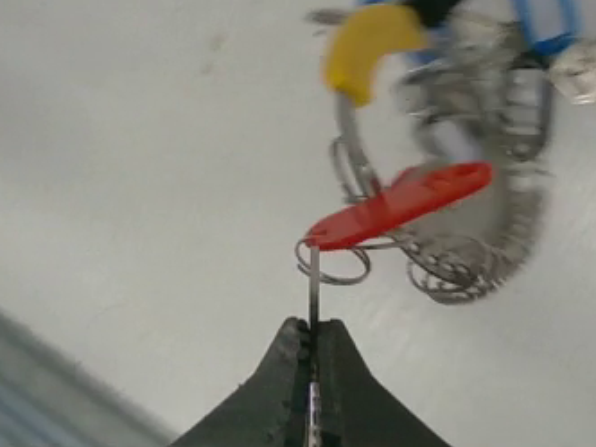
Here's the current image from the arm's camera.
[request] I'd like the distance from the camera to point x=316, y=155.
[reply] Approximately 34.8cm.
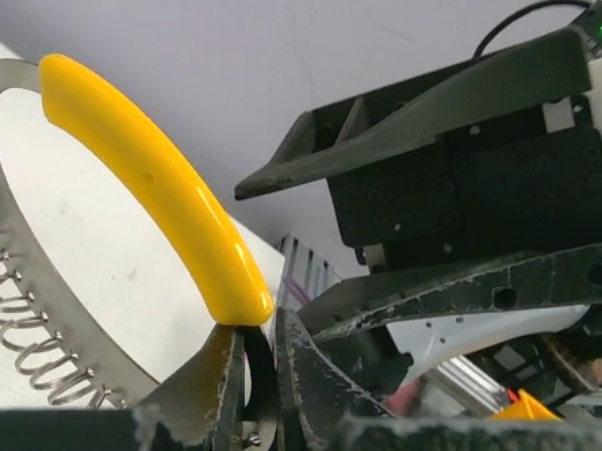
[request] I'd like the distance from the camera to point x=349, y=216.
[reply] Approximately 22.5cm.
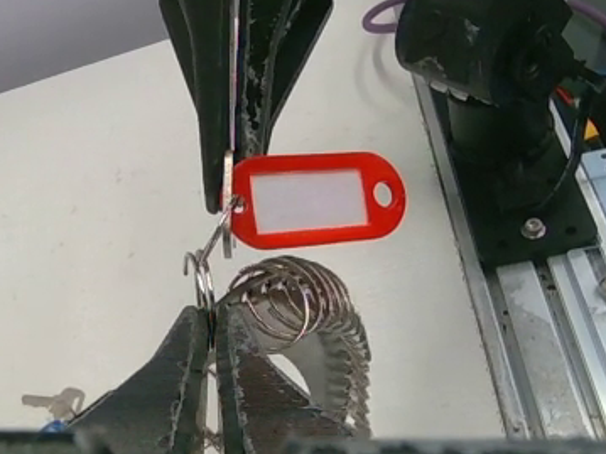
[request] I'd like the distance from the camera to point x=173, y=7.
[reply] Approximately 18.9cm.
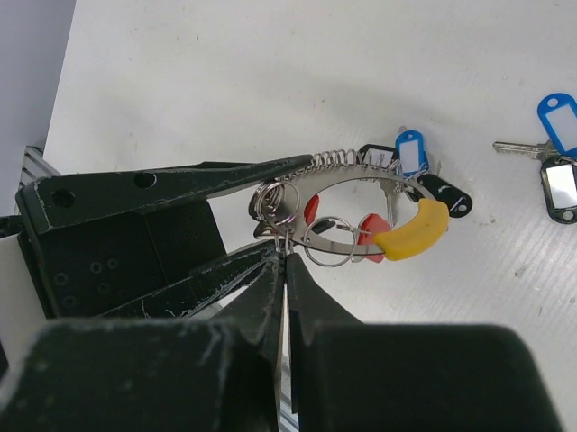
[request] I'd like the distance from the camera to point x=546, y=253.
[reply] Approximately 25.2cm.
